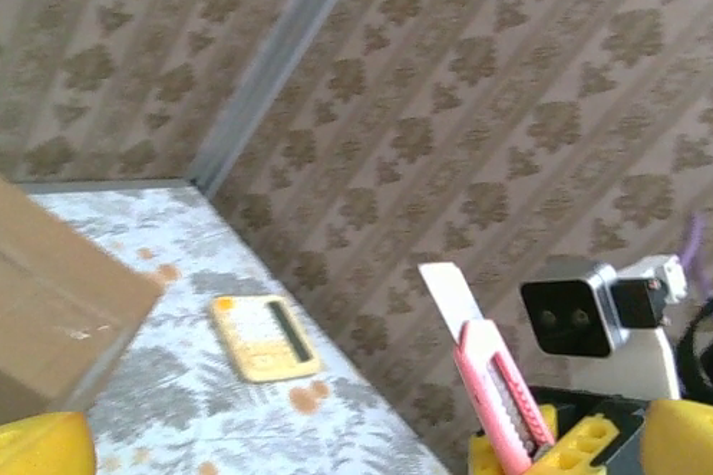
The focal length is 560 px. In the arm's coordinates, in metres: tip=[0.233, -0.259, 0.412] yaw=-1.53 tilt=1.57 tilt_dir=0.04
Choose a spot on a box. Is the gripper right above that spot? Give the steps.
Box: pixel (13, 317)
Going straight down, the gripper lands: below the image
Error right in the image ≈ -0.107 m
Error up in the image ≈ 0.219 m
Image right, in the arm's axes = (cos(yaw), sin(yaw)) = (cos(-1.53), sin(-1.53)) = (0.041, -0.999)
Image up, in the arm's axes = (-sin(yaw), cos(yaw)) = (0.999, 0.041)
Move = error right × image right + error up × image up = -0.107 × (0.041, -0.999) + 0.219 × (0.999, 0.041) = (0.214, 0.116) m
Goal = tip + move = (0.233, -0.259) + (0.214, 0.116) = (0.447, -0.143) m
Distance to move = √(0.214² + 0.116²) = 0.243 m
Lined up (within 0.02 m)? 0.243 ≥ 0.02, so no
